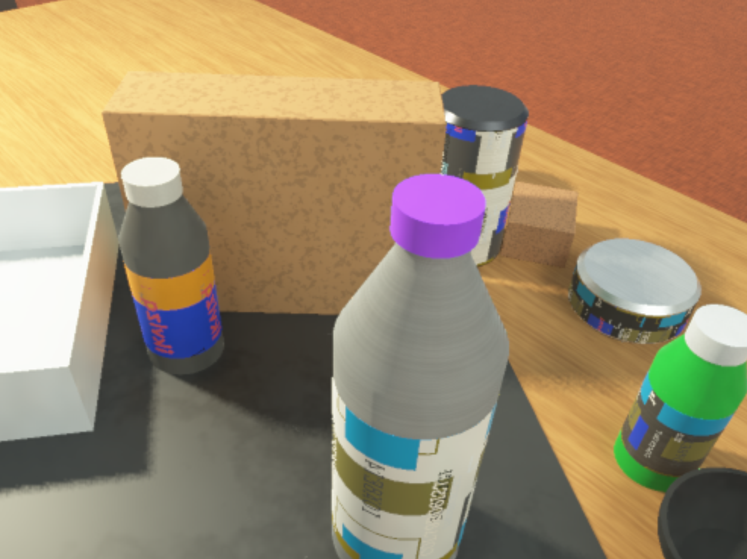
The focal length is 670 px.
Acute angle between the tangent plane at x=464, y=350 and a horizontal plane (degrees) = 63
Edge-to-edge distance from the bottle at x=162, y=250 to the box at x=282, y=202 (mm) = 11
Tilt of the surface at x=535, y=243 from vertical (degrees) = 0
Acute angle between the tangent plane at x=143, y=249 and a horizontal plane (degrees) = 66
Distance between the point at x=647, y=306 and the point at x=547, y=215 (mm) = 115
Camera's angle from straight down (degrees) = 51
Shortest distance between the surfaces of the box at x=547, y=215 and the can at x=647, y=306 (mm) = 15
